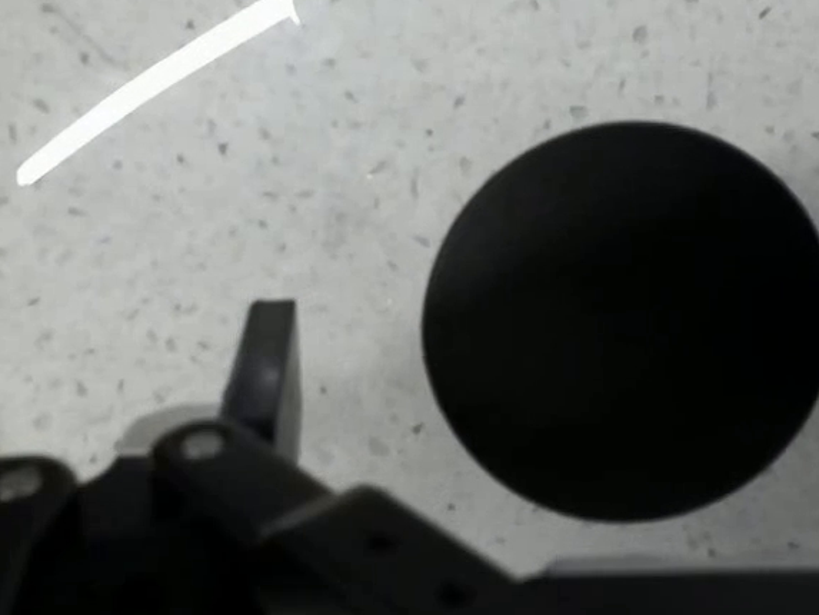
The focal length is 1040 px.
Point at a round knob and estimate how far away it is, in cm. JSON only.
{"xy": [628, 325], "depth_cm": 15.2}
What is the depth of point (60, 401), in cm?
21.6
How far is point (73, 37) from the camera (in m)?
0.204
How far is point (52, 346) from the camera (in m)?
0.214
